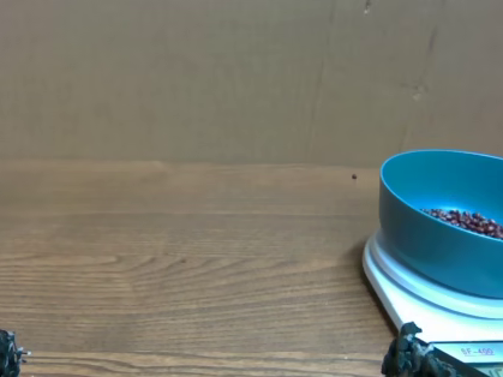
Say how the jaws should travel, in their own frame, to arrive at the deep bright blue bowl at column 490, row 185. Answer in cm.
28 to the right, then 7 down, then 29 forward

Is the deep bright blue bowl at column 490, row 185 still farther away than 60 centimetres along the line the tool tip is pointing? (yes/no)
no

